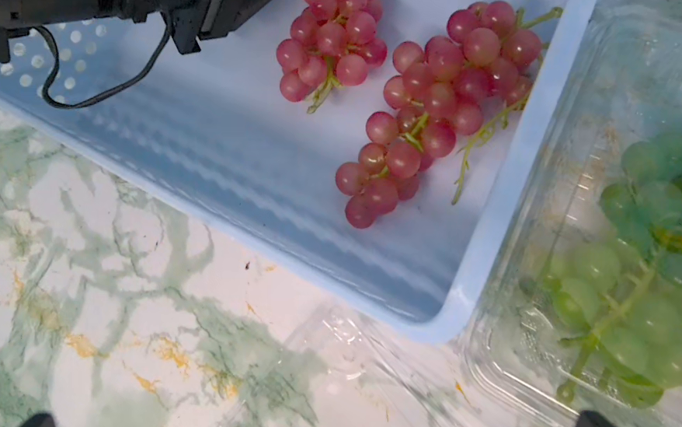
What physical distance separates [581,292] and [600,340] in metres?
0.020

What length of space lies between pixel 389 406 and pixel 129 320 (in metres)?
0.167

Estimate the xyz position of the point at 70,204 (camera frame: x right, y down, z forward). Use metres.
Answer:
(-0.197, -0.007, 0.365)

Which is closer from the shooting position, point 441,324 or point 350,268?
point 441,324

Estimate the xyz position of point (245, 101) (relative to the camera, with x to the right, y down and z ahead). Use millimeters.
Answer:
(-66, -73, 348)

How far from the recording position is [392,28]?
0.334 metres

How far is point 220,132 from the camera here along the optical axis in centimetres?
34.7

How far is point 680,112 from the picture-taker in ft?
0.944

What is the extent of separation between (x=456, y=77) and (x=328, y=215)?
10.4 cm

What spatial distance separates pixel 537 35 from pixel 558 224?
0.343 ft

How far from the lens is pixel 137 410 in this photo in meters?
0.315

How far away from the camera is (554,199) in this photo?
29.1 cm

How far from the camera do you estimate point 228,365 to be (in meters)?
0.309

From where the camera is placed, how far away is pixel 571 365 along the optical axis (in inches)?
10.71

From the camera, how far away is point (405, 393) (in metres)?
0.285

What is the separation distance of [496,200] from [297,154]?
0.148 meters

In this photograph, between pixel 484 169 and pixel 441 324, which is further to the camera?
pixel 484 169

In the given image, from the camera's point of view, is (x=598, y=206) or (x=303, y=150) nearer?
(x=598, y=206)

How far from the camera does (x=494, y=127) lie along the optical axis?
30.0 centimetres

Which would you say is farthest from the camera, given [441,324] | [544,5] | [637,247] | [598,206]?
[544,5]

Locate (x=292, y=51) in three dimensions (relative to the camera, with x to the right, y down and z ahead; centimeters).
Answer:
(-3.0, -9.4, 31.1)

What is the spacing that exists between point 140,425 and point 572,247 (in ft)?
0.847

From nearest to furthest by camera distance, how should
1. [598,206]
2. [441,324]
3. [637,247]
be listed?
[441,324], [637,247], [598,206]
